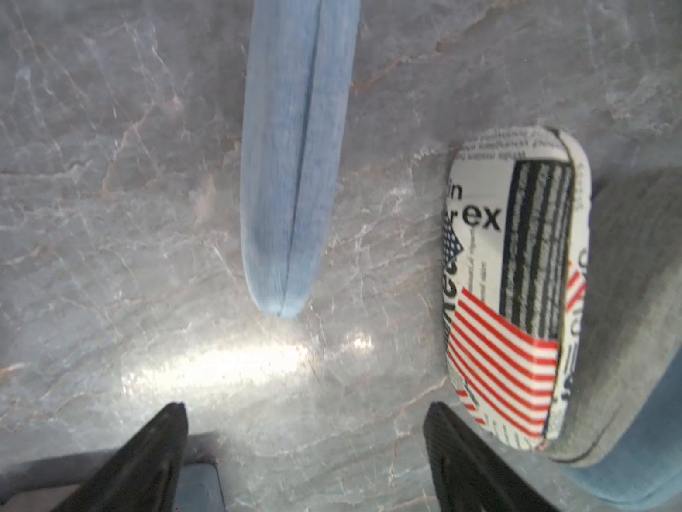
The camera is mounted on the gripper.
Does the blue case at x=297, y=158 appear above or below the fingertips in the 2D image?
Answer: above
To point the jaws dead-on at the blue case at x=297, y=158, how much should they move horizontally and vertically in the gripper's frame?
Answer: left: 0.3 cm, up: 7.0 cm
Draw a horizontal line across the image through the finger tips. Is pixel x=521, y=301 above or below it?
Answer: above
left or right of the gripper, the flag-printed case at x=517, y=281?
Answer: right
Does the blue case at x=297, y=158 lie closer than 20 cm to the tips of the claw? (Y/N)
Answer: Y
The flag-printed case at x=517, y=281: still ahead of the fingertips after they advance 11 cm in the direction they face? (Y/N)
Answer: N
